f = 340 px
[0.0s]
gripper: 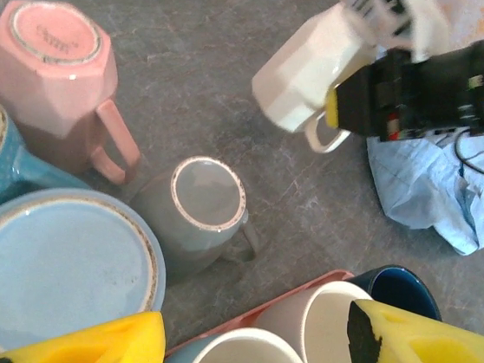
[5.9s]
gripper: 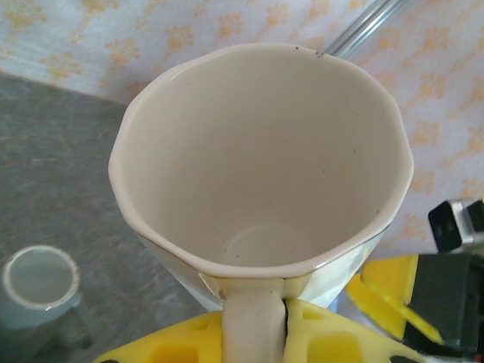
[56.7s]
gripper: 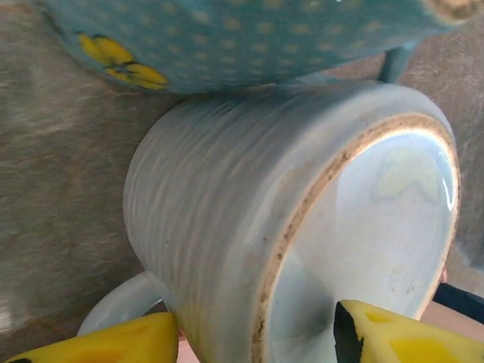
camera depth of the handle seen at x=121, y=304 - 11.7 centimetres
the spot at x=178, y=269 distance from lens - 7.9 centimetres
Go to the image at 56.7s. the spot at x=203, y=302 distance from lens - 6.9 centimetres
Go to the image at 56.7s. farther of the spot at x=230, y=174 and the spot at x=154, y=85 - The spot at x=154, y=85
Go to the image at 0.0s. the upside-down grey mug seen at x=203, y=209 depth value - 21.3 centimetres
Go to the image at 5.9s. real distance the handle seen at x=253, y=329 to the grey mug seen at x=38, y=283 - 24.2 centimetres
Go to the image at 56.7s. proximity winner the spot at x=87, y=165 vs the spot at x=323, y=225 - The spot at x=323, y=225
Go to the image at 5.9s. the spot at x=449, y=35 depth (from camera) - 65.3 centimetres
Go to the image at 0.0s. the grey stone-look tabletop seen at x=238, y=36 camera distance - 47.8 centimetres
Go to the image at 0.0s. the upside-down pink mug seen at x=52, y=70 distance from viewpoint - 19.6 centimetres
